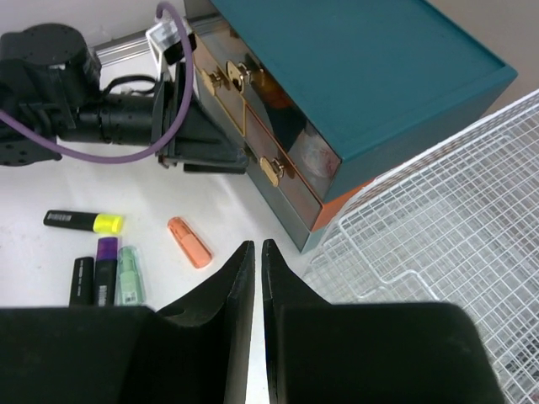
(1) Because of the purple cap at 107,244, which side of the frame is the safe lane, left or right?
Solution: right
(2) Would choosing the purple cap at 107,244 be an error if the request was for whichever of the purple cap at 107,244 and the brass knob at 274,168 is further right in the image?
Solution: yes
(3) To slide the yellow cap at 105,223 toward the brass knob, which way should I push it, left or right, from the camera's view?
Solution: right
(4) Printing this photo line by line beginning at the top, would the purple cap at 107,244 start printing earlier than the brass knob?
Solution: no
